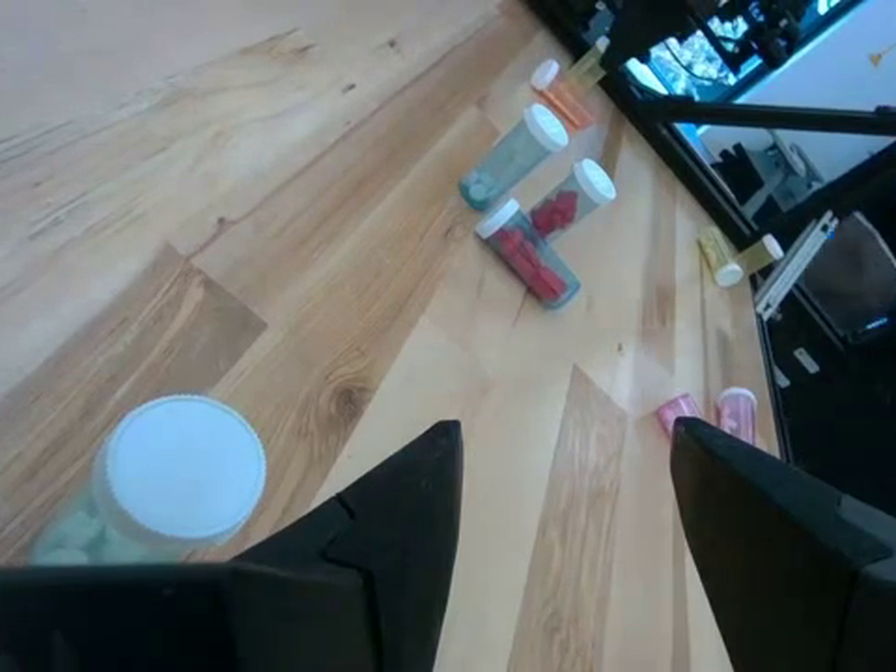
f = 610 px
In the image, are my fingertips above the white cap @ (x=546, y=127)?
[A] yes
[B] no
B

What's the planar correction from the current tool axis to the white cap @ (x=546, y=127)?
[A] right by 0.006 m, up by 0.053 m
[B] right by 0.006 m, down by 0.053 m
A

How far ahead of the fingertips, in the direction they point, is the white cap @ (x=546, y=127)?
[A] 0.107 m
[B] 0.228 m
B

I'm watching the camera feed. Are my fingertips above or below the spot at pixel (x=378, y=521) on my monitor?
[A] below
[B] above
B

